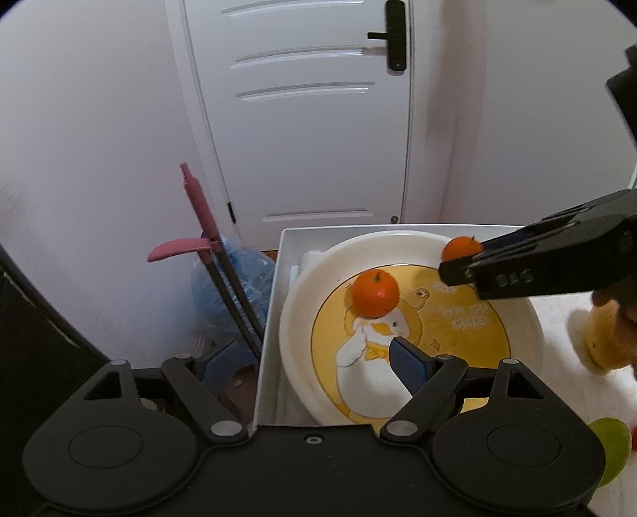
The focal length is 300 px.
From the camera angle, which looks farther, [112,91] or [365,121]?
[365,121]

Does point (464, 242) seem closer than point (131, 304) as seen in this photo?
Yes

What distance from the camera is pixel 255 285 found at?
802 millimetres

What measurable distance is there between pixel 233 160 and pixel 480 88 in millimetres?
970

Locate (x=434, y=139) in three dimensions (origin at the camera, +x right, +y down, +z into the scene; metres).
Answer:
(0.474, -0.542, 1.031)

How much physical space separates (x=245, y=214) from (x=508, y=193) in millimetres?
1071

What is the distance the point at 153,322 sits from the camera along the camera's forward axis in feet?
2.509

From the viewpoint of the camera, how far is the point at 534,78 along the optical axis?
443mm

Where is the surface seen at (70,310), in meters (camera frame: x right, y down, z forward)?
(-0.495, 0.070, 0.445)

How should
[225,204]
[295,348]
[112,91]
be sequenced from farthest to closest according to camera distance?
[225,204] → [112,91] → [295,348]

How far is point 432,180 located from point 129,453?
1329 millimetres

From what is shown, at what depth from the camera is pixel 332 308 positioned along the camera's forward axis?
0.246m

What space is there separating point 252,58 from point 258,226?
763 mm

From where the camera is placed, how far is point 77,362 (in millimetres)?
299

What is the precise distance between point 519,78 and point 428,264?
69.3 centimetres

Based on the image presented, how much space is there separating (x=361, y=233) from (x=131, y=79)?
81.3 centimetres

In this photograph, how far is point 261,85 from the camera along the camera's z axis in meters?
0.898

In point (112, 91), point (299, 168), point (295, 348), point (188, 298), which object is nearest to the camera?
point (295, 348)

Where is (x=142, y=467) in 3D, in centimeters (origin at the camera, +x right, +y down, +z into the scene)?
(-3.4, 3.8, 4.2)

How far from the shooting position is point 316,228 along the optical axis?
0.901 feet

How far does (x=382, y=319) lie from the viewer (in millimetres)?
237

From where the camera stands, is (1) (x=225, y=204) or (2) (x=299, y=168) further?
(1) (x=225, y=204)

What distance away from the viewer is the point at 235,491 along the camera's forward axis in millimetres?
42
